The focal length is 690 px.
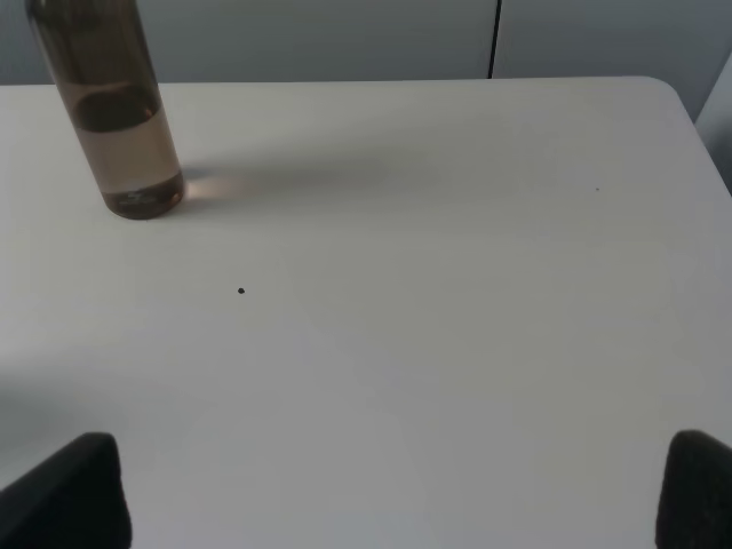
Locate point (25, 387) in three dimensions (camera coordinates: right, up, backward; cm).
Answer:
(-21.2, -6.9, -43.6)

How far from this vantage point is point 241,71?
827mm

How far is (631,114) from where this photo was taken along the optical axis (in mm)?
641

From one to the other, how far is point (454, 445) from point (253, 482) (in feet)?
0.385

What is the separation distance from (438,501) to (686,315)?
0.222 m

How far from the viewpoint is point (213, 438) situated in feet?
1.351

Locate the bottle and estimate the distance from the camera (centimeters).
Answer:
(116, 116), 47.5 centimeters

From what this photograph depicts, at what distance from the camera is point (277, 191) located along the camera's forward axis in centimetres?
56.7

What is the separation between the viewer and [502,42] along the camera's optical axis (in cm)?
79.7

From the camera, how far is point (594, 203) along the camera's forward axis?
55.7 cm

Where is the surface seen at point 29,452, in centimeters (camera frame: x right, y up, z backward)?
(-19.6, -10.2, -40.6)

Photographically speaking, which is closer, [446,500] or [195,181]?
[446,500]

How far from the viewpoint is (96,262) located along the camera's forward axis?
51.1 cm

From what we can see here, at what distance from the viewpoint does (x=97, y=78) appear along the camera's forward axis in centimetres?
45.1

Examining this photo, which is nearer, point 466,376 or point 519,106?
point 466,376

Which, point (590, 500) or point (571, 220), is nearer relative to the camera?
point (590, 500)

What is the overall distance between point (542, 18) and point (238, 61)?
34.8 centimetres

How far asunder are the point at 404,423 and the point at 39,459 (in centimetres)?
21.2
